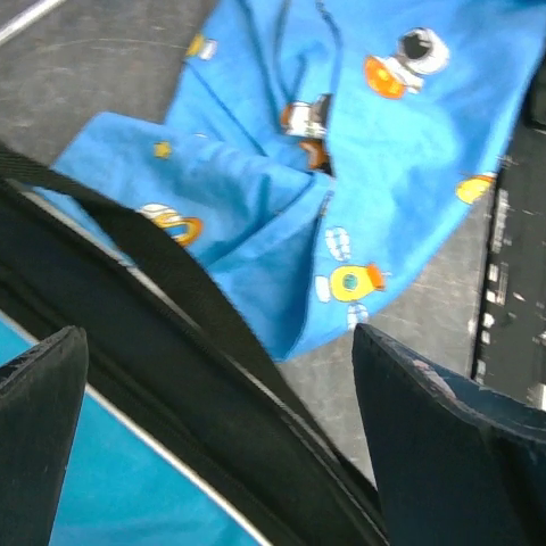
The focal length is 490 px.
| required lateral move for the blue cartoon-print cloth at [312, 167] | Right. |
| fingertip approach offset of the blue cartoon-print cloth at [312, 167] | 7.0 inches. |
